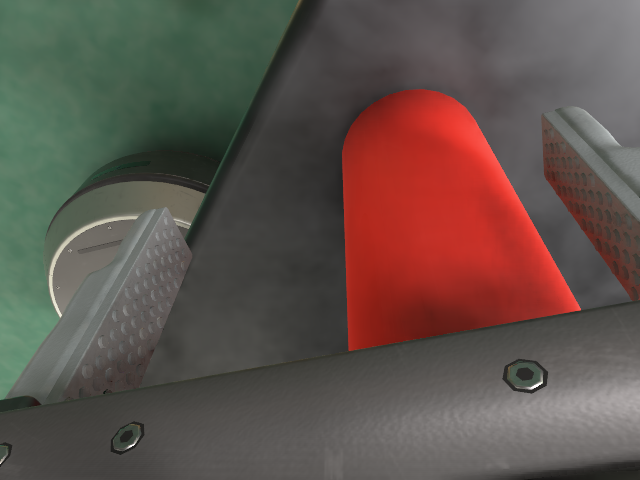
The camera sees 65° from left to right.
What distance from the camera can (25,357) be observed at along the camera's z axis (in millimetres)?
1596

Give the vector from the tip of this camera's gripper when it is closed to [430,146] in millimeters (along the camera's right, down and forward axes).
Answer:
(29, -17, 20)

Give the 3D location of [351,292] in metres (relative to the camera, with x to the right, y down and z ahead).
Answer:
(0.009, 0.015, 0.148)

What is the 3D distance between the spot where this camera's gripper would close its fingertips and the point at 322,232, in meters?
0.111

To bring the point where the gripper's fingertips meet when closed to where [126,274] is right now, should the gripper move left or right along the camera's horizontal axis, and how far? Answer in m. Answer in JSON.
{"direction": "left", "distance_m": 0.058}

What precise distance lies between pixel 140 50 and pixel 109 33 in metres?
0.066

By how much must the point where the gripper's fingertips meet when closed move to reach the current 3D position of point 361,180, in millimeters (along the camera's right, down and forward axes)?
(6, -7, 29)

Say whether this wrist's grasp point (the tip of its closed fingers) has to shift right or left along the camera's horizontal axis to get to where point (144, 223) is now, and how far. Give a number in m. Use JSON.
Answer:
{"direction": "left", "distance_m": 0.061}

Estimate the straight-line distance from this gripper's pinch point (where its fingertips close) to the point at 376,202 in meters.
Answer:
0.013

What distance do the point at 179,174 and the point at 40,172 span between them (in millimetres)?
428

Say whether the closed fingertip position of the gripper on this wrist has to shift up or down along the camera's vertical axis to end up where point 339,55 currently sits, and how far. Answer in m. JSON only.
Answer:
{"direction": "up", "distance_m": 0.062}

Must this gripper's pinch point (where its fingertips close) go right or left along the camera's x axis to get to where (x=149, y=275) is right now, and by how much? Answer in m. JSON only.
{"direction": "left", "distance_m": 0.055}

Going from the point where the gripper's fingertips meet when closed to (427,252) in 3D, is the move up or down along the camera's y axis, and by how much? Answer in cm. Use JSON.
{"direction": "down", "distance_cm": 1.8}

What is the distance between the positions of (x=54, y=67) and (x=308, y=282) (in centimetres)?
104.0

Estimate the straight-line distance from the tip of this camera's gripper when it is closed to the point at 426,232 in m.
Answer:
0.029

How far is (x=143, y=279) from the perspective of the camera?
0.135m

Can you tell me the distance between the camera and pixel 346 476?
53 millimetres

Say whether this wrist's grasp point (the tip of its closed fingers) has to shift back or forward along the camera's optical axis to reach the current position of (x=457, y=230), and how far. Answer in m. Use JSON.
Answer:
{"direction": "back", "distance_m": 0.019}

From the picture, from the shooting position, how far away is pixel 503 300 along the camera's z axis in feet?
0.364

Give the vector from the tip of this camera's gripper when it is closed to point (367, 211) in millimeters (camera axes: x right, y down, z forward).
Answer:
(7, 5, 11)
